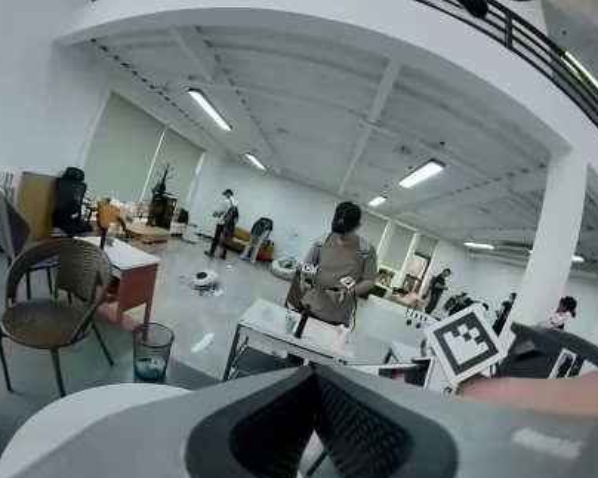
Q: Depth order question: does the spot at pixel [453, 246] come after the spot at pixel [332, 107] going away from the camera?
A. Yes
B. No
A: A
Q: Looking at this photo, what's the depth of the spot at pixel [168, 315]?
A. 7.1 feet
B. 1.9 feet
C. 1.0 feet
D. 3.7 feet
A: A
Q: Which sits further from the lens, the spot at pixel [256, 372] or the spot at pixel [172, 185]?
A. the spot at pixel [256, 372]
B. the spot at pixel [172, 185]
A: B
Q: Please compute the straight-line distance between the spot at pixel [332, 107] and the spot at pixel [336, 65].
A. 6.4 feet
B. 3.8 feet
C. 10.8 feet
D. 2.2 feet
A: D
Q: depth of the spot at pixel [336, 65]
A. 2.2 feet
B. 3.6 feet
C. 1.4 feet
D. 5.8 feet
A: D
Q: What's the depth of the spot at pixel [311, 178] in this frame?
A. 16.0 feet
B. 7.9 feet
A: A
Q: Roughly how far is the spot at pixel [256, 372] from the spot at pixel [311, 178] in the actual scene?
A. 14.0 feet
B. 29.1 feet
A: A
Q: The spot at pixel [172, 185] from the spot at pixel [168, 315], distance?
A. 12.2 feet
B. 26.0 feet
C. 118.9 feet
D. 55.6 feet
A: A
